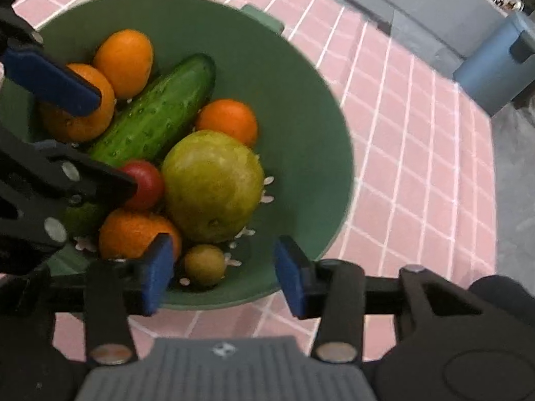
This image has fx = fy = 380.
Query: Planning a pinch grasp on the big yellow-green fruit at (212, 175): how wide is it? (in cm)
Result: 6 cm
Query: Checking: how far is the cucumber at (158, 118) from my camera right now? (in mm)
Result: 229 mm
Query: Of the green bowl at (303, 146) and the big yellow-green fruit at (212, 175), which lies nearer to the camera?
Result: the big yellow-green fruit
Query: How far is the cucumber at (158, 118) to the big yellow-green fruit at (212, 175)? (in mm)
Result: 55 mm
